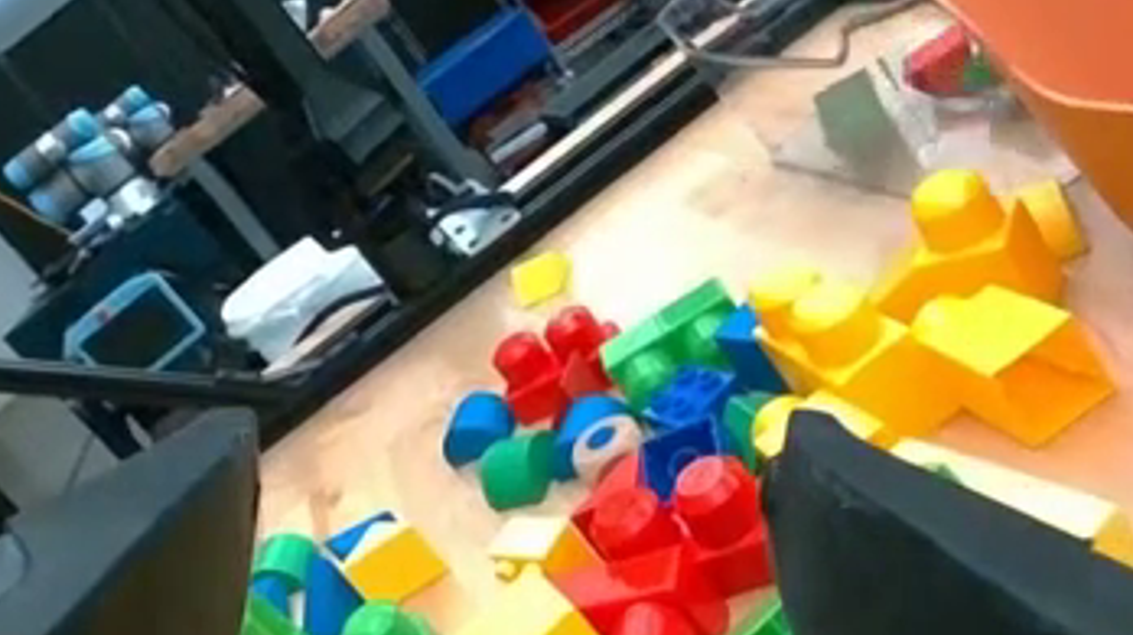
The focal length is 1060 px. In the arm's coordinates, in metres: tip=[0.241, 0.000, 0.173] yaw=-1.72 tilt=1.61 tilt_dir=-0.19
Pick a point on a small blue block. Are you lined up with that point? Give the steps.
Small blue block: at (476, 424)
Where the gripper would land if it went straight down: below the picture
Error right in the picture ≈ -0.108 m
Error up in the picture ≈ 0.399 m
Picture right, in the arm's axes = (cos(yaw), sin(yaw)) = (cos(-1.72), sin(-1.72)) = (-0.149, -0.989)
Picture up, in the arm's axes = (-sin(yaw), cos(yaw)) = (0.989, -0.149)
Move = error right × picture right + error up × picture up = -0.108 × (-0.149, -0.989) + 0.399 × (0.989, -0.149) = (0.411, 0.047) m
New position = tip + move = (0.241, 0.000) + (0.411, 0.047) = (0.652, 0.047) m
Length of the move = √(0.411² + 0.047²) = 0.414 m
Lined up (within 0.02 m)? 0.414 ≥ 0.02, so no
